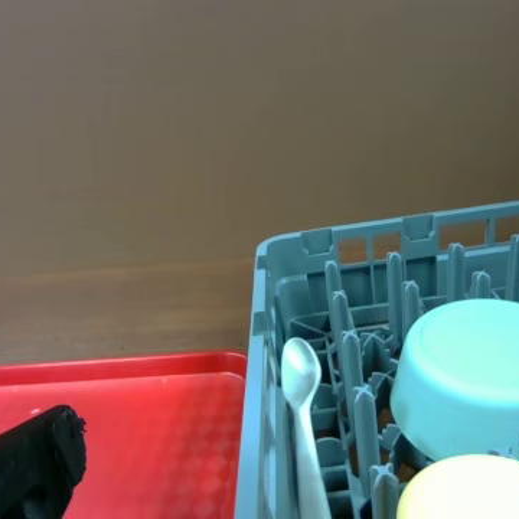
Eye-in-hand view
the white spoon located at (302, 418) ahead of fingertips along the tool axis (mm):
162
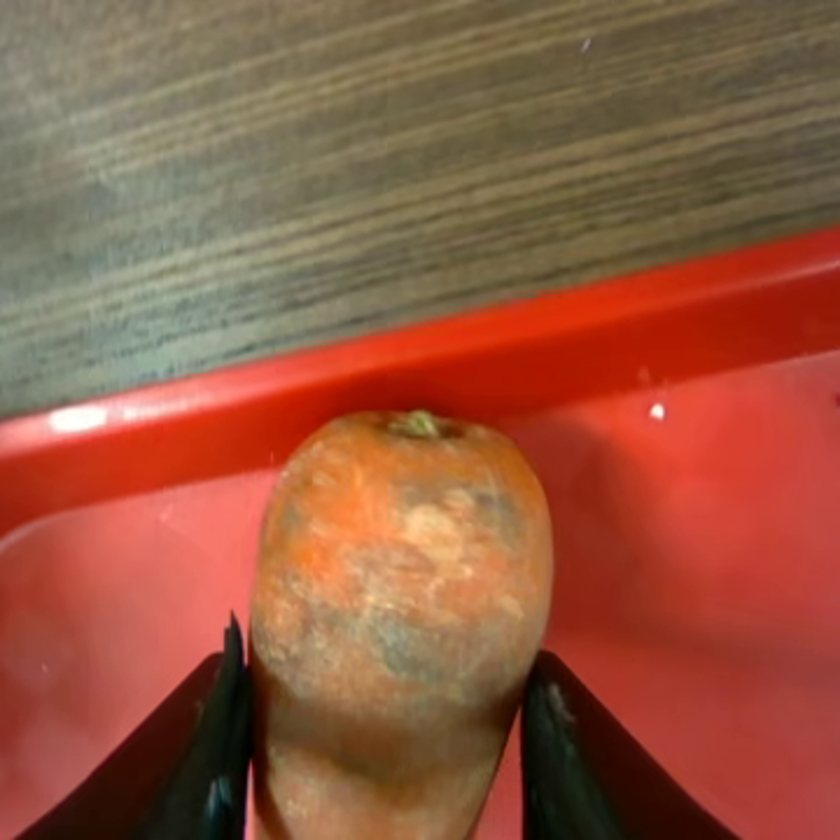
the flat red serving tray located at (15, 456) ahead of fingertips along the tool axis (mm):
22
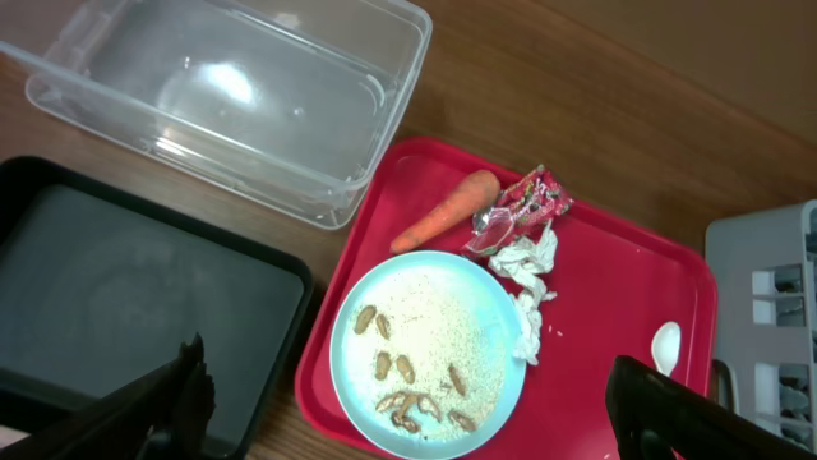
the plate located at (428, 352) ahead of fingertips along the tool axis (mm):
228
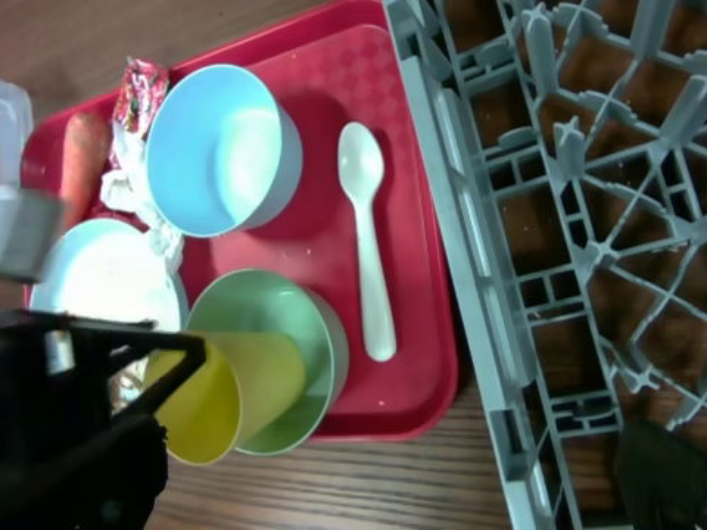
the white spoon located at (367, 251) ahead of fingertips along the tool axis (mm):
218
